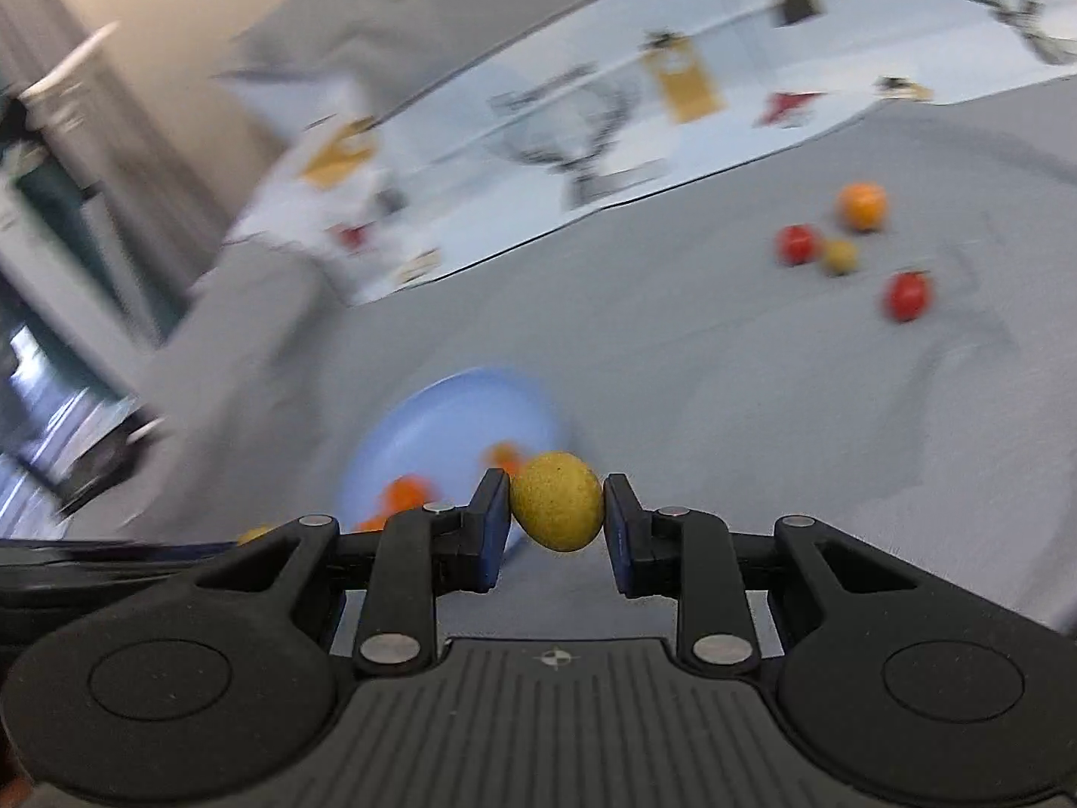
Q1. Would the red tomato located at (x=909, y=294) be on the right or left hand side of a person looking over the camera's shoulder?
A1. right

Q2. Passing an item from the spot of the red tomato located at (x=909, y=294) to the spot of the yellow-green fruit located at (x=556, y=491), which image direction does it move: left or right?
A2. left

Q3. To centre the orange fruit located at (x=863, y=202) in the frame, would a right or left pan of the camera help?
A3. right

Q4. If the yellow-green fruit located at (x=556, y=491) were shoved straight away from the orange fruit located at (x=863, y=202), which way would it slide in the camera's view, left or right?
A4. left

